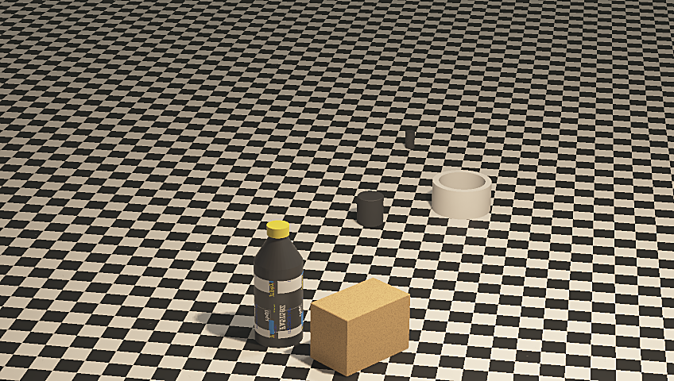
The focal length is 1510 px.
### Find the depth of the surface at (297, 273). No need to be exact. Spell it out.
one hundred ninety-nine centimetres

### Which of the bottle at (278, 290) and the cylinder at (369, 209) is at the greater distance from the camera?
the cylinder

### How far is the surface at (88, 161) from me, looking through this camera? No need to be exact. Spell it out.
two hundred sixty-five centimetres

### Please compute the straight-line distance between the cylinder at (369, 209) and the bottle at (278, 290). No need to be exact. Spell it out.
forty-three centimetres

